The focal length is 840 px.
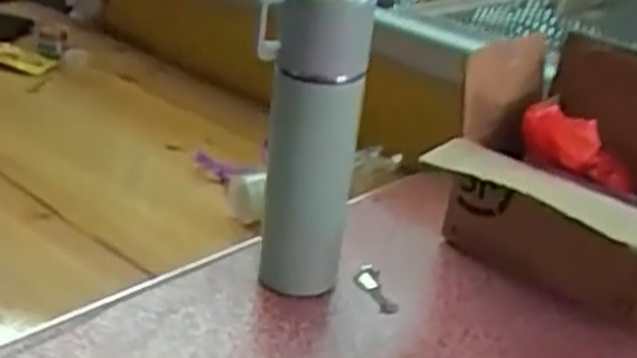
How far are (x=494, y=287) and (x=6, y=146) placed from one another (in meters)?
0.57

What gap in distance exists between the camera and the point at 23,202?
2.661ft

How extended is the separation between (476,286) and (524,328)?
66 mm

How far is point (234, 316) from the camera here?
0.63 meters

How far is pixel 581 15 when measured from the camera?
1405mm

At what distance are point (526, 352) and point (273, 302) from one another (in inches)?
7.79

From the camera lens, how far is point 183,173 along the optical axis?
892mm

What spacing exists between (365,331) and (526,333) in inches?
5.17

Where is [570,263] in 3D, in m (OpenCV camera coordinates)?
(0.199, 0.067, 0.658)

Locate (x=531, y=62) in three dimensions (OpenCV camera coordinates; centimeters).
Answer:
(17.8, -9.6, 71.2)

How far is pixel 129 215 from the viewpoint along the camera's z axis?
2.692ft

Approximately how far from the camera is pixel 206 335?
1.977 feet

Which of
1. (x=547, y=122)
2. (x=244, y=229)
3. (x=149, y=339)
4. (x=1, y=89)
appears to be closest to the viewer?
(x=149, y=339)

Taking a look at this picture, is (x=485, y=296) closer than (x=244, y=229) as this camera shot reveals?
Yes

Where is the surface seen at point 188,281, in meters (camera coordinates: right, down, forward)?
(-0.103, 0.081, 0.651)

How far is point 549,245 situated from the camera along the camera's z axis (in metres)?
0.67

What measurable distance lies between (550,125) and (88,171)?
18.74 inches

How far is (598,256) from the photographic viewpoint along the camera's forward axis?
639 mm

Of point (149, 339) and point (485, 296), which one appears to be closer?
point (149, 339)

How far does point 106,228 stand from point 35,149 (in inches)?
6.15

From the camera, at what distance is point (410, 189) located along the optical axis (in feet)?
2.70

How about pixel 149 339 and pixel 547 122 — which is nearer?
pixel 149 339

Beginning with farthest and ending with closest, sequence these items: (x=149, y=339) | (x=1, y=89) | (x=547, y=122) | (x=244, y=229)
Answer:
(x=1, y=89) → (x=244, y=229) → (x=547, y=122) → (x=149, y=339)
